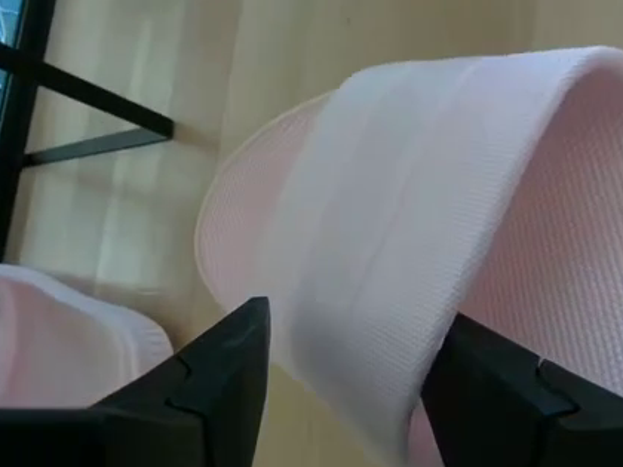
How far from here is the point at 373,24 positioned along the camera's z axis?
19.4cm

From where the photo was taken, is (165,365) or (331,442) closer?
(165,365)

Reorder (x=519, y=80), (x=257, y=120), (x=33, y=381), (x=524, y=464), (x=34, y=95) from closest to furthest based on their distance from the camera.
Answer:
(x=524, y=464)
(x=519, y=80)
(x=257, y=120)
(x=33, y=381)
(x=34, y=95)

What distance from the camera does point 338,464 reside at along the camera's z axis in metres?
0.163

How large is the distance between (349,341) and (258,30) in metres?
0.186

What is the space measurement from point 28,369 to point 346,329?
260 mm

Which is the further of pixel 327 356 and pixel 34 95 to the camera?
pixel 34 95

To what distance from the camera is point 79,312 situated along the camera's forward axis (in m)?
0.252

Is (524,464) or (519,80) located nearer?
(524,464)

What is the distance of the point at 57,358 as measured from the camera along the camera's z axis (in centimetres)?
26.7

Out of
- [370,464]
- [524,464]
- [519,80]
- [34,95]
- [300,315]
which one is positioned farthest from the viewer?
[34,95]

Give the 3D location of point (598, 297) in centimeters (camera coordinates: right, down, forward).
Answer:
(7.2, 1.6, 12.2)

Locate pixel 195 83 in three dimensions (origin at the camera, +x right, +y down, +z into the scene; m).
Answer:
(-0.064, -0.081, 0.260)

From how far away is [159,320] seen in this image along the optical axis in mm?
236

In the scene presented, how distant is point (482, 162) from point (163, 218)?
194 mm

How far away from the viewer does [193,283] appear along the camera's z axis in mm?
227

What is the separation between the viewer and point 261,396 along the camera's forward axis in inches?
3.68

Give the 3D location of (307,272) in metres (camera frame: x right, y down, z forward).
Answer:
(-0.001, 0.010, 0.119)

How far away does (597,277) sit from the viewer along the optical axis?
4.87 inches

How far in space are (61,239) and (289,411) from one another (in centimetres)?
21.6

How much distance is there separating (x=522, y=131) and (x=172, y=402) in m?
0.075

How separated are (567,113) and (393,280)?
0.072 metres

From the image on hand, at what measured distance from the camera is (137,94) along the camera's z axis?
0.293 meters
